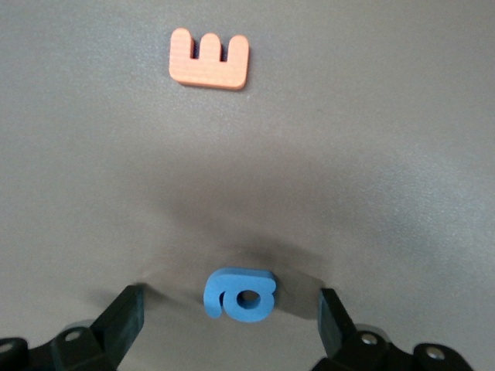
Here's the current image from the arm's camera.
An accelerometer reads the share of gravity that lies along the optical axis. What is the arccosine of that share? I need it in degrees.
roughly 10°
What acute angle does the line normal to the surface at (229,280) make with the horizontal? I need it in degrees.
roughly 87°
